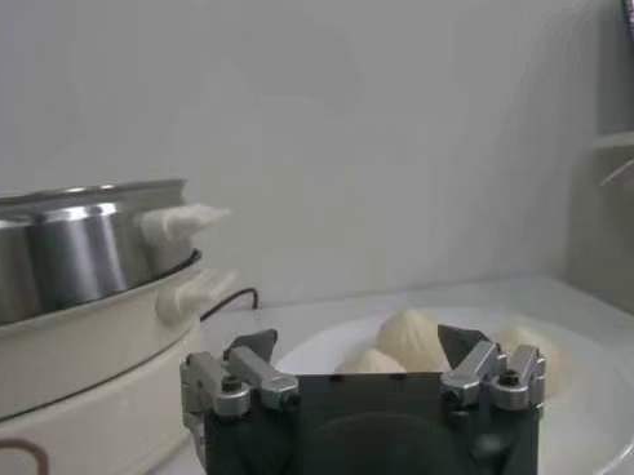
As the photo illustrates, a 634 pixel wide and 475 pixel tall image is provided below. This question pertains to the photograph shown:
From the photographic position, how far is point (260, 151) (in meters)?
0.68

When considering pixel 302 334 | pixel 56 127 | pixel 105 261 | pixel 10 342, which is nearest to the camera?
pixel 10 342

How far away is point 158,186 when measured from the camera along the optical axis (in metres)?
0.35

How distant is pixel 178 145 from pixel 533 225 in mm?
598

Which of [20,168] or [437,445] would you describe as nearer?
[437,445]

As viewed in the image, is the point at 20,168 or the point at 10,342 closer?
the point at 10,342

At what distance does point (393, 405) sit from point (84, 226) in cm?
23.9

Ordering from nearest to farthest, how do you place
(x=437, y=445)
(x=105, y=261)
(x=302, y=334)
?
(x=437, y=445) → (x=105, y=261) → (x=302, y=334)

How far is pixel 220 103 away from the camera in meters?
0.67

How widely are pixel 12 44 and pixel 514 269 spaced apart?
2.802 feet

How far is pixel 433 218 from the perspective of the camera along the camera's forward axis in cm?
70.1

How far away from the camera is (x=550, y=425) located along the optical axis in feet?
1.03

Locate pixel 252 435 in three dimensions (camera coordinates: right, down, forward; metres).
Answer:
(-0.020, 0.063, 0.135)

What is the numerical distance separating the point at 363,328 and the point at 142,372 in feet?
0.90

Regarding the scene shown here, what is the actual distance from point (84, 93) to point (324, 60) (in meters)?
0.36

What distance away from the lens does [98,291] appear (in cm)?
29.3

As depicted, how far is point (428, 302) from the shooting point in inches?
24.93

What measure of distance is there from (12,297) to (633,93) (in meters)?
0.87

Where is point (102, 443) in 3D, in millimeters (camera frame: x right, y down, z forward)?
(-146, 141, 297)

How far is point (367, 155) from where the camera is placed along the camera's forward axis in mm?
686

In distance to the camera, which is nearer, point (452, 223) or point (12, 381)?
point (12, 381)

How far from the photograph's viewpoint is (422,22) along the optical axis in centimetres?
65.7

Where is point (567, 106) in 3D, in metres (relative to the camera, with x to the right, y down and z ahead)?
(0.417, -0.218, 0.678)
